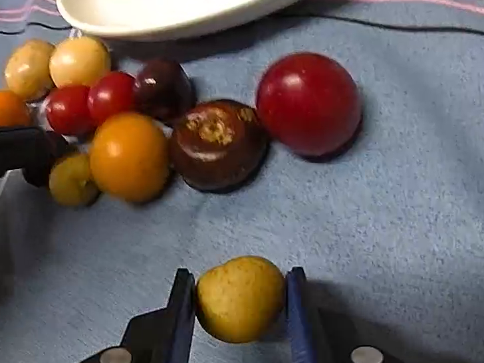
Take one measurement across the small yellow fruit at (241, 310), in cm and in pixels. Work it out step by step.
Physical size ~ 2.5 cm
Edge pixels: (241, 256), (241, 344)
Size in the image = 344 - 256 = 88 px
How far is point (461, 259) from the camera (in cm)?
12.6
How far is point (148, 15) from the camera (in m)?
0.244
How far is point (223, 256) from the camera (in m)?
0.159
